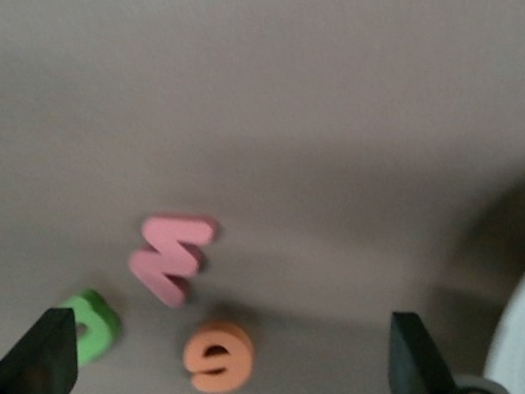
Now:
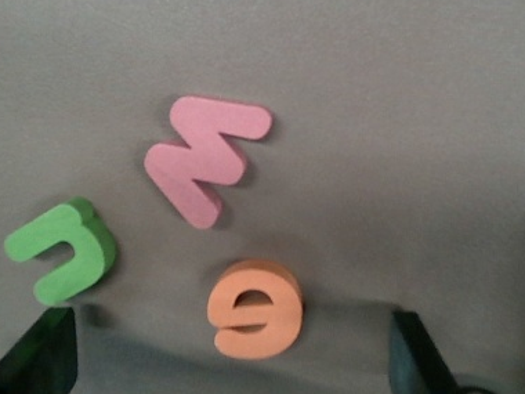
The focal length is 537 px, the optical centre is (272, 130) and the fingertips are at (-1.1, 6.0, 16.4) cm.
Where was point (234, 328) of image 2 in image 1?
[205, 372]
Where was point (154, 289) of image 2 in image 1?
[146, 350]
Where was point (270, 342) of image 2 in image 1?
[231, 380]
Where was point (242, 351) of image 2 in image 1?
[212, 388]
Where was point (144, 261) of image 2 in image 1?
[136, 334]
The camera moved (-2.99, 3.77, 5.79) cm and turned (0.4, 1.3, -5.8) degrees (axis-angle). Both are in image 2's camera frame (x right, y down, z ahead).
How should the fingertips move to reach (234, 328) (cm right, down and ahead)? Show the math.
In image 1: (205, 372)
Lens distortion: small
With the camera's turn undone = (205, 372) rotated by (-0.4, -1.3, 5.8) degrees = (168, 369)
Shift in x = 168 - 234 = -66 px
Pixels from centre = 168 - 272 = -104 px
Depth = (focal length * move right - pixels from centre * move ahead) / shift = (537 * (-2.99) - (-104) * 5.79) / (-66) = (-1605.63 - (-602.16)) / (-66) = -1003.47 / (-66) = 15.2 cm
Right of the camera = (x - centre x) * depth / focal length = (234 - 272) * 15.2 / 537 = -1.1 cm
Down from the camera = (y - centre y) * depth / focal length = (328 - 130) * 15.2 / 537 = 5.6 cm
Offset = (right, down, depth) - fingertips = (-1.1, 5.6, 15.2) - (-1.1, 6.0, 16.4) = (0.0, -0.4, -1.2) cm
Between the fingers? yes
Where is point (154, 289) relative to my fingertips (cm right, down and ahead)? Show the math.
In image 1: (146, 350)
Lens distortion: small
With the camera's turn undone = (146, 350) rotated by (-0.4, -1.3, 5.8) degrees = (111, 341)
Shift in y = 341 - 289 = 52 px
Pixels from centre = 341 - 130 = 211 px
Depth = (focal length * move down - pixels from centre * move ahead) / shift = (537 * 3.77 - 211 * 5.79) / 52 = (2024.49 - 1221.69) / 52 = 802.8 / 52 = 15.4 cm
Right of the camera = (x - centre x) * depth / focal length = (154 - 272) * 15.4 / 537 = -3.4 cm
Down from the camera = (y - centre y) * depth / focal length = (289 - 130) * 15.4 / 537 = 4.6 cm
Offset = (right, down, depth) - fingertips = (-3.4, 4.6, 15.4) - (-1.1, 6.0, 16.4) = (-2.3, -1.4, -1.0) cm
Between the fingers? maybe
